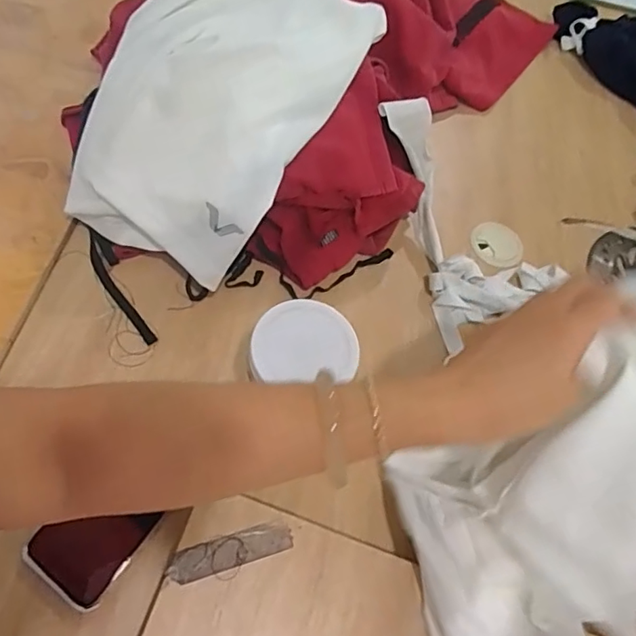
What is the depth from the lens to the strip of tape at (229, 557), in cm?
44.0
